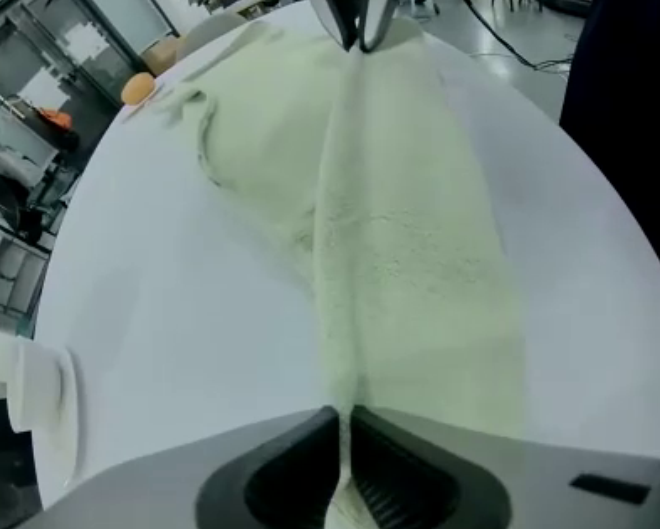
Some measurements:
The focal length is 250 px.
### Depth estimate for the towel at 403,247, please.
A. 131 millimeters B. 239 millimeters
A

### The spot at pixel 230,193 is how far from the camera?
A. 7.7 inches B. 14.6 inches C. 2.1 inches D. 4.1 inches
A

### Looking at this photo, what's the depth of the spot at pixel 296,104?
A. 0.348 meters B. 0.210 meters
B

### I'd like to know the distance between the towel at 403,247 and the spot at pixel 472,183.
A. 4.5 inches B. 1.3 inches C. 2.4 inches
C

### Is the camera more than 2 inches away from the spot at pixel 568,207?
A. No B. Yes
B

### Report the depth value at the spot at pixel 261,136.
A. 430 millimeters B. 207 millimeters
B

